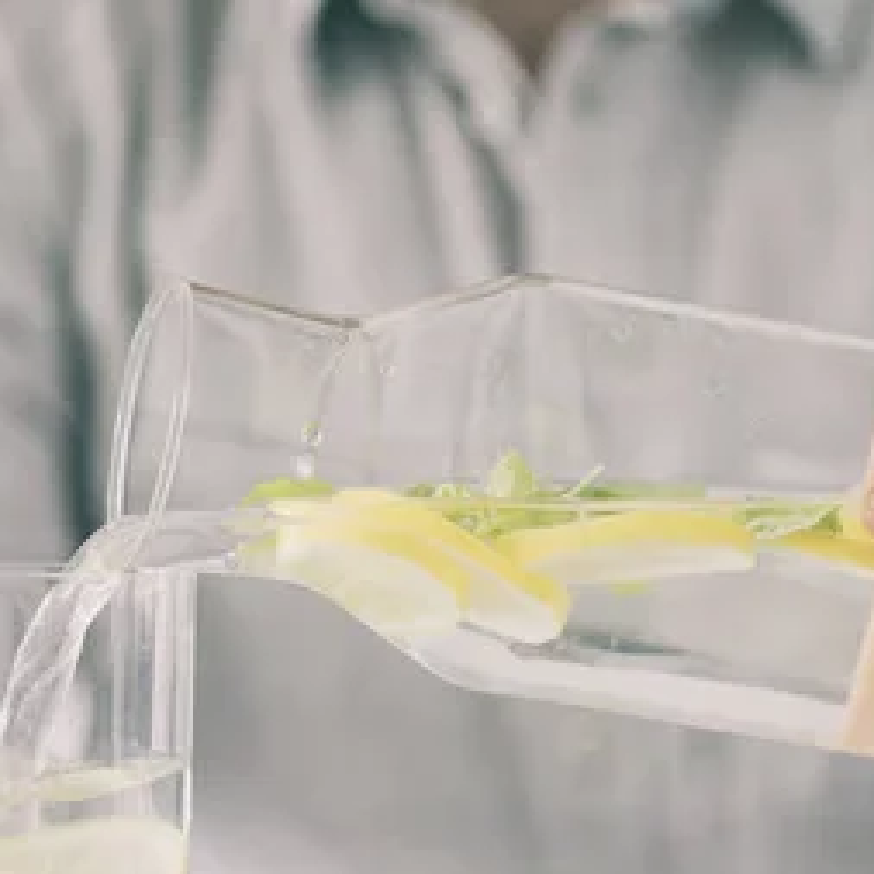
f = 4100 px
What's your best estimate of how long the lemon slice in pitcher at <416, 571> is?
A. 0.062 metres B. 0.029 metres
A

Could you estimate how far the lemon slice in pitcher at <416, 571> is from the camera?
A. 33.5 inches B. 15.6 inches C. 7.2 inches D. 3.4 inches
A

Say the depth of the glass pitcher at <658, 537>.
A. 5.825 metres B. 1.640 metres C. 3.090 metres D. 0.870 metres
D

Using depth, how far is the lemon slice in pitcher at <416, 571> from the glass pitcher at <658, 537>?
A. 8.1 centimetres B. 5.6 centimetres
B

